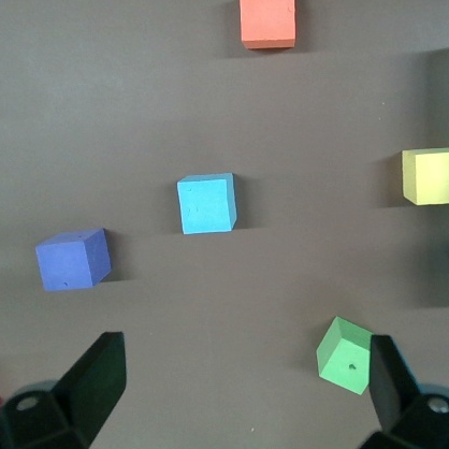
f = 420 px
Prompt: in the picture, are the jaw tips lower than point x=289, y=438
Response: No.

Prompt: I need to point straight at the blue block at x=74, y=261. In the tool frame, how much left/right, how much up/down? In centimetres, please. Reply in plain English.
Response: Aligning the claw with the blue block at x=74, y=261 in the tool frame takes 23.5 cm to the left and 6.3 cm down.

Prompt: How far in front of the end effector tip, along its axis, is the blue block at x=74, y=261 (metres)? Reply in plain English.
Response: Counting only the direction the gripper points, the blue block at x=74, y=261 is ahead of the jaw tips by 0.339 m.

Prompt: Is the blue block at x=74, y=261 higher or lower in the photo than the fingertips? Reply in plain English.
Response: The blue block at x=74, y=261 is higher in the photo.

